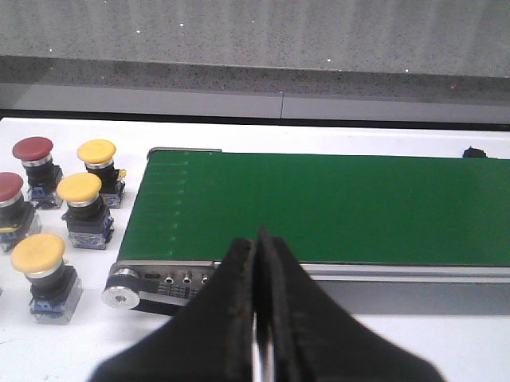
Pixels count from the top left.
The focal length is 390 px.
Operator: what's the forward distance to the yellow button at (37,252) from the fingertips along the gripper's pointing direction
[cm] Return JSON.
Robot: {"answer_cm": 17.3}
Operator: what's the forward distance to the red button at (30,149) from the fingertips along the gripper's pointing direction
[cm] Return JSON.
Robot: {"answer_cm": 29.6}
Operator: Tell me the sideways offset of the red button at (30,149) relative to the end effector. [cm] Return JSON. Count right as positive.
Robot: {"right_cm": -22.6}
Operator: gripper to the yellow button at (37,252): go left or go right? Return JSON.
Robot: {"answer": "left"}
